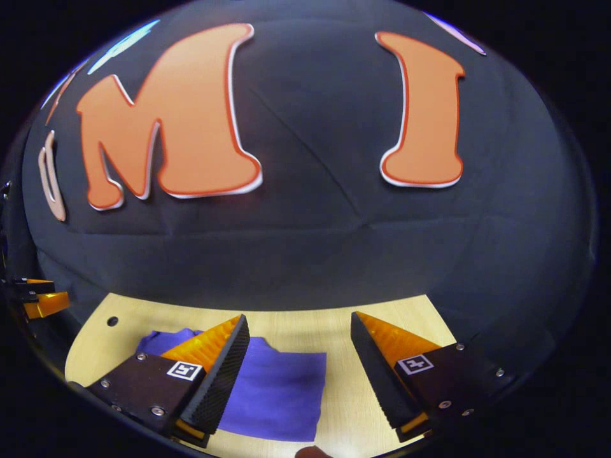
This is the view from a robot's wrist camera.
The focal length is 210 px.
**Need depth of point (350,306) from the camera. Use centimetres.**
49.1

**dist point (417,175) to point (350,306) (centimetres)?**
39.4

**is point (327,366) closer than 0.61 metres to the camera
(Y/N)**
Y.

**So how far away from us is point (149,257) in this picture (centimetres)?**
33.4

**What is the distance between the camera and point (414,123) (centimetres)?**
21.0

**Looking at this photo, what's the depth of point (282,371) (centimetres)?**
31.0

